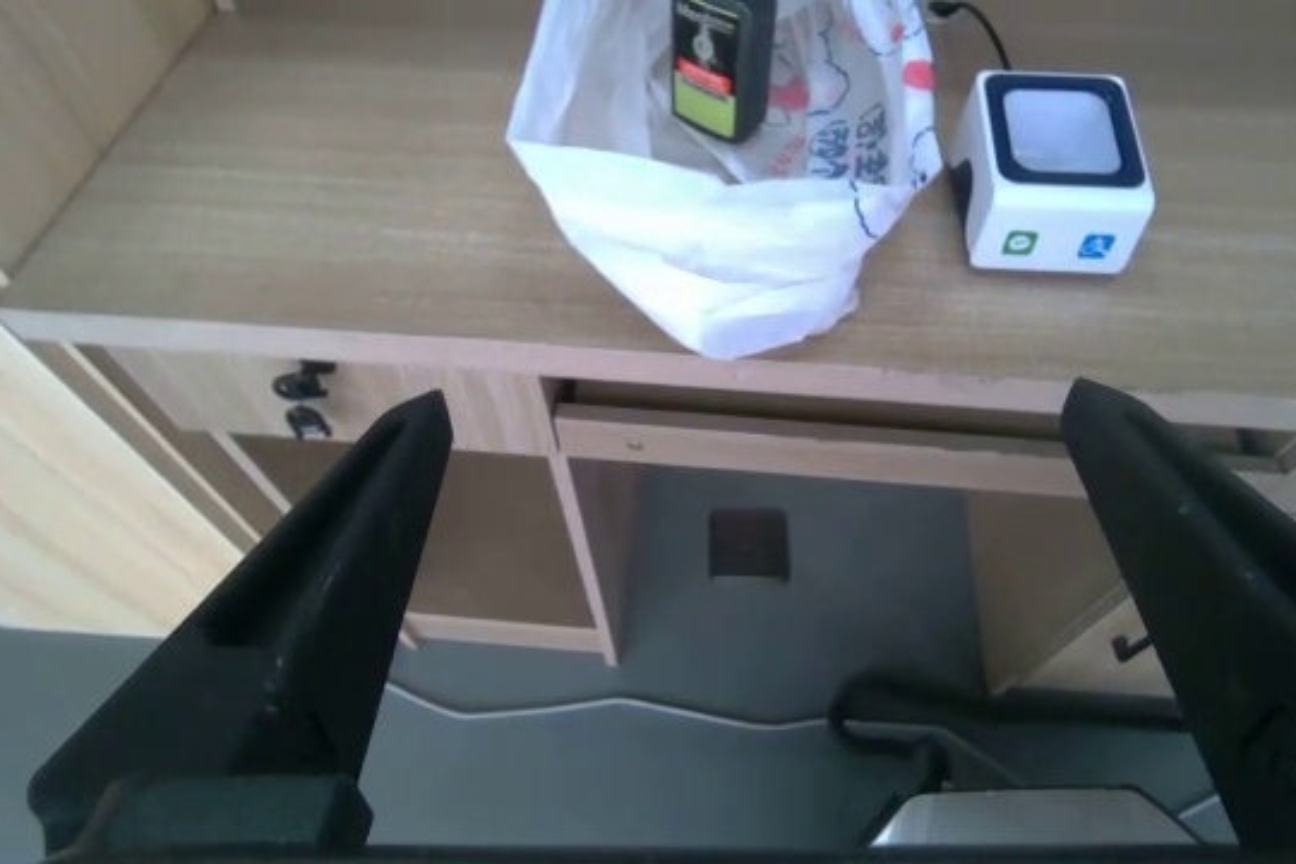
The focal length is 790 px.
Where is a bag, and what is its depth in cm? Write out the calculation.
Pixel: (730, 231)
Edges: (531, 180), (930, 180)
Size in the image = 930 − 531 = 399 px
Real size ≈ 21.9 cm
Depth = focal length × real size / size in the image = 790 × 21.9 / 399 = 43.4 cm
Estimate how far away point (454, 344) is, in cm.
45.9
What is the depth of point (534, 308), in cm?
47.1
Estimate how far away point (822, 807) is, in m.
0.988
